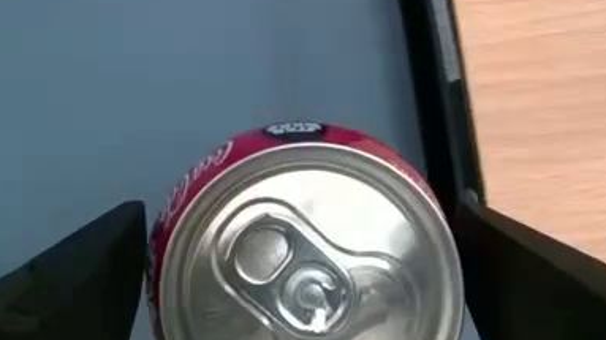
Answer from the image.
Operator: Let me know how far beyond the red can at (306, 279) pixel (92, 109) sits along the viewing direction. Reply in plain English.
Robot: Pixel (92, 109) sits deeper in the scene than the red can at (306, 279), by 4.1 inches.
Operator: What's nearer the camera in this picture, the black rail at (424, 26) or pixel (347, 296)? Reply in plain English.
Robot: Between the black rail at (424, 26) and pixel (347, 296), the one closer to the camera is pixel (347, 296).
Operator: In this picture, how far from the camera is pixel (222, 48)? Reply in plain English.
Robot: The image puts pixel (222, 48) at a depth of 7.5 inches.
